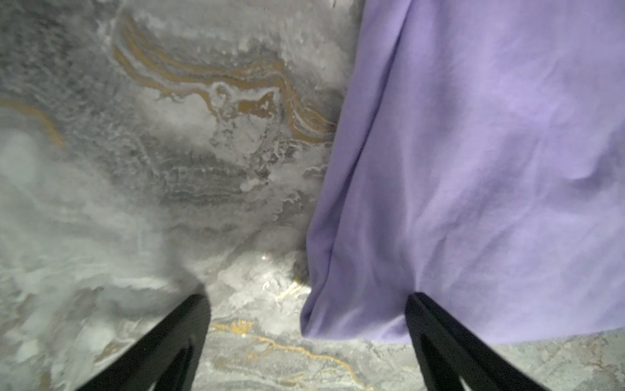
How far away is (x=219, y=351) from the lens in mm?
108

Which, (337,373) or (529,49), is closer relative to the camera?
(529,49)

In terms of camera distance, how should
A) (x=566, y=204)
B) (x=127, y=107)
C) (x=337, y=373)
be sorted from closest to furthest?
(x=127, y=107) < (x=566, y=204) < (x=337, y=373)

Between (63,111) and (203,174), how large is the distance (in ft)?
0.14

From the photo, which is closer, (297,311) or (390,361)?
(297,311)

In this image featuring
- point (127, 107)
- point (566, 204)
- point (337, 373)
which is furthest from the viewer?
point (337, 373)

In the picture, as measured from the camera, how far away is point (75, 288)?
86 millimetres

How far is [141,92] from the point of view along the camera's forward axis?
0.07 metres

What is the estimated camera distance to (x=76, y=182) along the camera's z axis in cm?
7.5

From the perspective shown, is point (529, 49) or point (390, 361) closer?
point (529, 49)

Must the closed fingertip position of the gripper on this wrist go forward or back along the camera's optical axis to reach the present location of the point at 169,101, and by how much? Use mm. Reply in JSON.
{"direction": "back", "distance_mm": 21}

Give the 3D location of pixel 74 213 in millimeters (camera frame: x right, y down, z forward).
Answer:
(-84, 10, 78)

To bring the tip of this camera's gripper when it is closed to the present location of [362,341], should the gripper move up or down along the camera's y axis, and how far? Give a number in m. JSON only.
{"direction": "down", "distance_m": 0.034}

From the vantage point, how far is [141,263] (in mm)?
88

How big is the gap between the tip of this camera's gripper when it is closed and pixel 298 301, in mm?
14

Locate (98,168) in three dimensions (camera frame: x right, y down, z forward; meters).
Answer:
(-0.073, -0.005, 0.075)

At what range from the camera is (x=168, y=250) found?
0.290 ft

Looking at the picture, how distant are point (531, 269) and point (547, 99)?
0.07m

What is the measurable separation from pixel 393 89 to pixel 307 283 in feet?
0.29

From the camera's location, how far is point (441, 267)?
0.339ft

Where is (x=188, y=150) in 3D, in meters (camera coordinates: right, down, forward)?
(-0.043, -0.012, 0.079)

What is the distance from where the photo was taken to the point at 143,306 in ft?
0.31

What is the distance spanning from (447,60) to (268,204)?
0.08 meters

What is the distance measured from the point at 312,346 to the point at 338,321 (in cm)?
3.6

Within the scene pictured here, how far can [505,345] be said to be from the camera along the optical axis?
15.1 centimetres

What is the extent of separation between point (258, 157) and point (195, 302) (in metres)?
0.06

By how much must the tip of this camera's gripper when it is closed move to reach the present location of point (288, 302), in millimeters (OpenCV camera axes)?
(-10, 4, 12)
